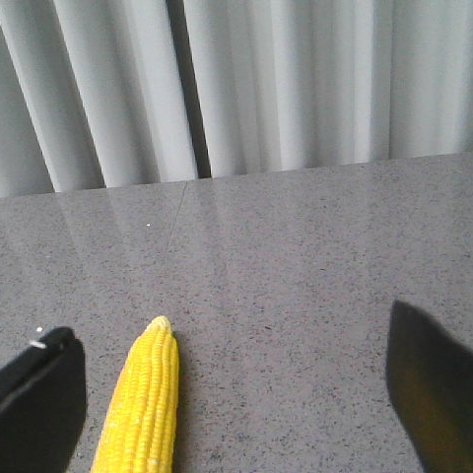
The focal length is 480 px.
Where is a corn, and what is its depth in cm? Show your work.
Location: (139, 428)
Edges: (114, 393), (177, 400)
Span in pixels = √((177 - 114)² + (400 - 393)²) = 63 px
True span ≈ 4.5 cm
Depth = focal length · true span / span in pixels = 480 · 4.5 / 63 = 34.3 cm
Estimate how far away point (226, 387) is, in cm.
39.8
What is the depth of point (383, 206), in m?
0.623
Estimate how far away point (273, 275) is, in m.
0.524
